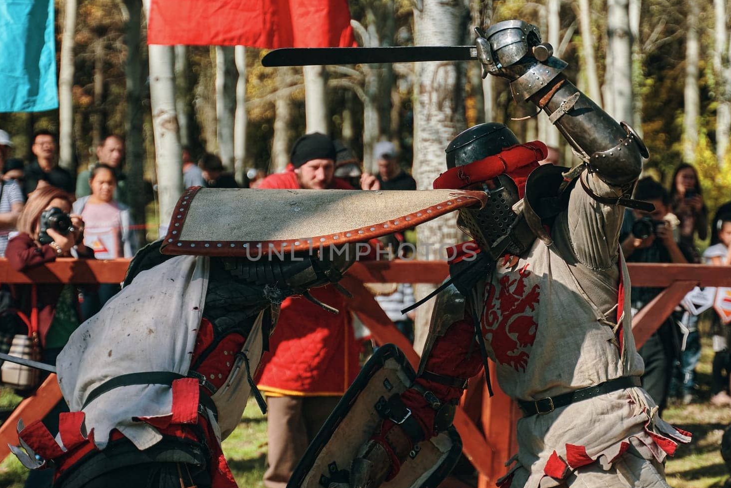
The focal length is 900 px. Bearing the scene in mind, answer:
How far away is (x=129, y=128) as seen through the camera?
1307 cm

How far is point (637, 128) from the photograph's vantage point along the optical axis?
754 inches

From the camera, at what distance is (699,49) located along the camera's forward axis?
29691mm

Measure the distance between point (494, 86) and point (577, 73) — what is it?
6.45 metres

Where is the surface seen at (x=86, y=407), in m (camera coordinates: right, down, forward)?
(-0.74, 0.43, 2.39)

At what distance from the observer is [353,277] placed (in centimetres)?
424

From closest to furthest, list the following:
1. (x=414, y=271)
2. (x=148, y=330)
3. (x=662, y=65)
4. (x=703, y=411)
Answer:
(x=148, y=330) < (x=414, y=271) < (x=703, y=411) < (x=662, y=65)

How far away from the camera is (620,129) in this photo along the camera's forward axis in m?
2.42

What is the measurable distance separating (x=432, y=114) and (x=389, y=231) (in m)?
2.77

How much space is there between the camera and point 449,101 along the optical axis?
16.8 feet

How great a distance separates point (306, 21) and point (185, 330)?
304 cm

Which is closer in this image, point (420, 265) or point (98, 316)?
point (98, 316)

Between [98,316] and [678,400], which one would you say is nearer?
[98,316]

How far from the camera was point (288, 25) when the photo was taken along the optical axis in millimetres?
5106

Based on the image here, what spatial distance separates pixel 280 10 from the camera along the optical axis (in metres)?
5.08

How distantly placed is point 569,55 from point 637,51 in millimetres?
6795

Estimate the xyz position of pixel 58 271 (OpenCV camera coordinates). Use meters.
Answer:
(-1.37, 0.12, 4.02)

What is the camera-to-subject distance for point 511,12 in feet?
78.7

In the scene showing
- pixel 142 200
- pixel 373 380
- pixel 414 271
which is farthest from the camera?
pixel 142 200

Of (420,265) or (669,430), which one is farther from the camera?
(420,265)

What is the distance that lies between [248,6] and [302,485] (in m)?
2.98

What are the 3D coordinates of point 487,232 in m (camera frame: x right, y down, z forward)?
(0.37, -0.04, 2.78)

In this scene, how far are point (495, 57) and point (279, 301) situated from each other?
2.98 ft
